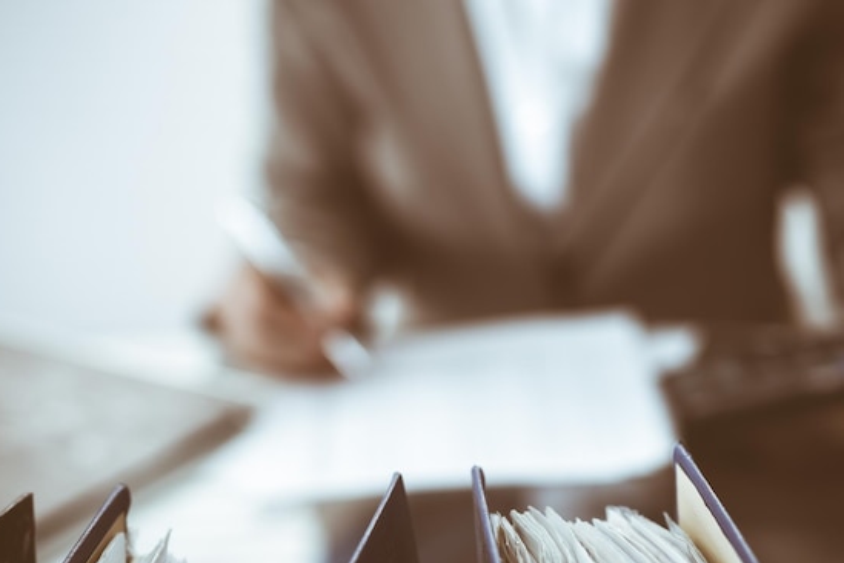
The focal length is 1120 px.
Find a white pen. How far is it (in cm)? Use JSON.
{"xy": [285, 274], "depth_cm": 75.0}
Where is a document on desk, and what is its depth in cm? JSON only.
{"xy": [471, 413], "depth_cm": 60.4}
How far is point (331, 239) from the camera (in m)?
0.890
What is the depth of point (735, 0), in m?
0.775
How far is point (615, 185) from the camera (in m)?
0.842
